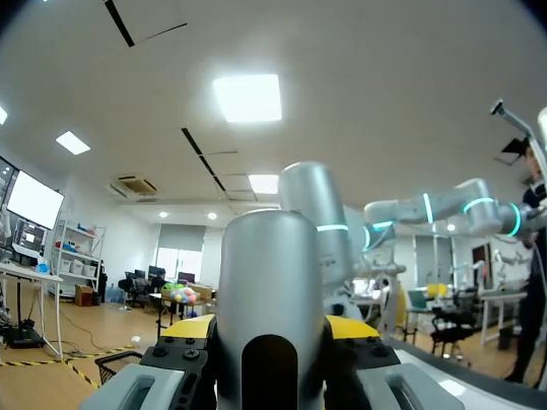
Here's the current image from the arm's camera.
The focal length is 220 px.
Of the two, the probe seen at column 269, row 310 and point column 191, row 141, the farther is point column 191, row 141.
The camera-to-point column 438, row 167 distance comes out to 2.6 m.
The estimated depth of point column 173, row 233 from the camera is 5.3 m.
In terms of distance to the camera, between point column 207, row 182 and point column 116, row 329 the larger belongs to point column 207, row 182.
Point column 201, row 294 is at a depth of 2.4 m.
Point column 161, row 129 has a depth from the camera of 2.3 m.
